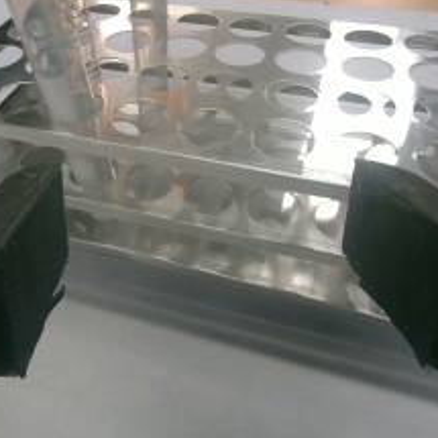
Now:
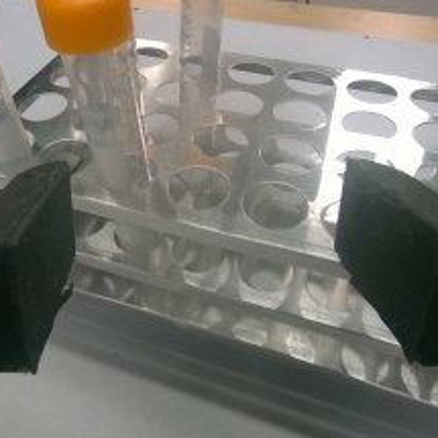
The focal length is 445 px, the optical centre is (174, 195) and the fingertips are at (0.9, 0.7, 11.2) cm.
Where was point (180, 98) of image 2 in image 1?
[134, 47]
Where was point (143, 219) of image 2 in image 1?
[91, 145]
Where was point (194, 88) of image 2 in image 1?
[148, 38]
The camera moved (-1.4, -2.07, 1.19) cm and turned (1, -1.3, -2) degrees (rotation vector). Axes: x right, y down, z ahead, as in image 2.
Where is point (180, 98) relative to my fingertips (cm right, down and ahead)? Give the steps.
Match in image 1: (134, 47)
Lens distortion: small
With the camera's turn undone = (134, 47) rotated by (-1, 1.3, 2) degrees = (149, 55)
Disparity in y = 55 - 98 = -43 px
Pixels from centre = 55 - 195 = -140 px
Depth = (focal length * move down - pixels from centre * move ahead) / disparity = (445 * (-2.07) - (-140) * 1.19) / (-43) = (-921.15 - (-166.6)) / (-43) = -754.55 / (-43) = 17.5 cm
Right of the camera = (x - centre x) * depth / focal length = (180 - 174) * 17.5 / 445 = 0.2 cm
Down from the camera = (y - centre y) * depth / focal length = (98 - 195) * 17.5 / 445 = -3.8 cm
Offset = (right, down, depth) - fingertips = (0.2, -3.8, 17.5) - (0.9, 0.7, 11.2) = (-0.7, -4.5, 6.3) cm
Would closing now pinch that exact spot? no
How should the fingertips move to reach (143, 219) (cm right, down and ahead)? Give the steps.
Match in image 1: (91, 145)
Lens distortion: small
With the camera's turn undone = (91, 145) rotated by (-1, 1.3, 2) degrees = (103, 150)
Disparity in y = 150 - 219 = -69 px
Pixels from centre = 150 - 195 = -45 px
Depth = (focal length * move down - pixels from centre * move ahead) / disparity = (445 * (-2.07) - (-45) * 1.19) / (-69) = (-921.15 - (-53.55)) / (-69) = -867.6 / (-69) = 12.6 cm
Right of the camera = (x - centre x) * depth / focal length = (143 - 174) * 12.6 / 445 = -0.9 cm
Down from the camera = (y - centre y) * depth / focal length = (219 - 195) * 12.6 / 445 = 0.7 cm
Offset = (right, down, depth) - fingertips = (-0.9, 0.7, 12.6) - (0.9, 0.7, 11.2) = (-1.8, 0.0, 1.4) cm
Would closing now pinch that exact spot? maybe
